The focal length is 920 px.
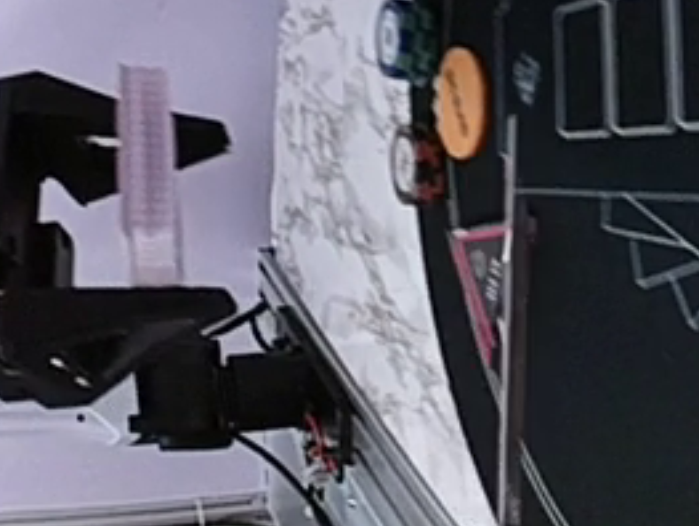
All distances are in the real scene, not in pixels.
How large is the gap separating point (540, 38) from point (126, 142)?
158mm

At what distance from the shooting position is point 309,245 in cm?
71.6

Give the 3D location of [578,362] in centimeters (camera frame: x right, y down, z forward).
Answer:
(8.1, 3.7, 32.3)

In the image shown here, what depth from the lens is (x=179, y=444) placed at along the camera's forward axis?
66.9 cm

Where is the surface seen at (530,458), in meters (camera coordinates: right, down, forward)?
(0.071, 0.081, 0.365)

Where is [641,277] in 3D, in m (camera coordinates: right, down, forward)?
(0.091, 0.006, 0.279)

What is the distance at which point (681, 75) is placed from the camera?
24.9 cm

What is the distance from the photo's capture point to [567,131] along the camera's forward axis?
317 millimetres

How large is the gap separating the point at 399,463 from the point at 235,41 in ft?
1.52

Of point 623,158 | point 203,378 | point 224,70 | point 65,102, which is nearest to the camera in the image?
point 623,158

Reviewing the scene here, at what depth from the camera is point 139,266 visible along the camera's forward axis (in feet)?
0.92

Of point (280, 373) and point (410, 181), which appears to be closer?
point (410, 181)

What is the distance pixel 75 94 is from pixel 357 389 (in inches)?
13.43

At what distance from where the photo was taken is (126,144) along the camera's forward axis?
0.899ft

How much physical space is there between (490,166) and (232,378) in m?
0.38

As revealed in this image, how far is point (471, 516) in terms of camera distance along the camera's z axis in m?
0.44

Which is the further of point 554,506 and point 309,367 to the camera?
point 309,367

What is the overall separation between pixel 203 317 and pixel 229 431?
16.00 inches

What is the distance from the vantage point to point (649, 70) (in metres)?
0.26

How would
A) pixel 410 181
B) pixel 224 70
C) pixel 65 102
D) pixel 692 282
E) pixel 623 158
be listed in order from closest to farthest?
pixel 692 282, pixel 623 158, pixel 65 102, pixel 410 181, pixel 224 70

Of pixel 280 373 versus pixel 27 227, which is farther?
pixel 280 373

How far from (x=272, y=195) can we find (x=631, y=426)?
652mm

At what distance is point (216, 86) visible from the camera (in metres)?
0.85
